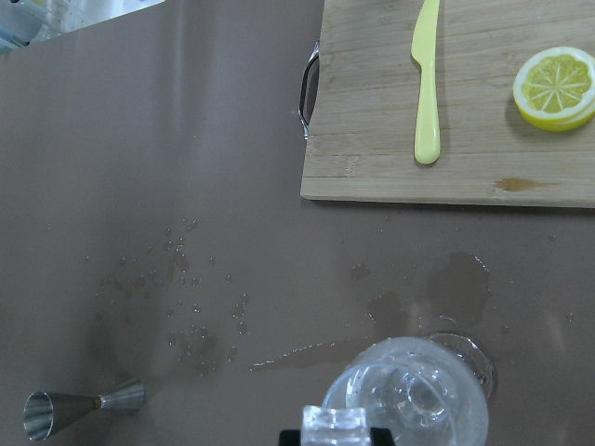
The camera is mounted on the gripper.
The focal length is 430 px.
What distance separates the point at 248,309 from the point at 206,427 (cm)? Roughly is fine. 13
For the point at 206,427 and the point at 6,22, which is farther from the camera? point at 6,22
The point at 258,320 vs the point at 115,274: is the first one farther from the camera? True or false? false
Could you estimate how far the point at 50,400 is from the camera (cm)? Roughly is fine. 43
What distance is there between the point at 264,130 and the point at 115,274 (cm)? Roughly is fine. 28
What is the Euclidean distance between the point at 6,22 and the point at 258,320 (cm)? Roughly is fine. 76
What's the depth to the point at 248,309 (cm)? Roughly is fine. 46
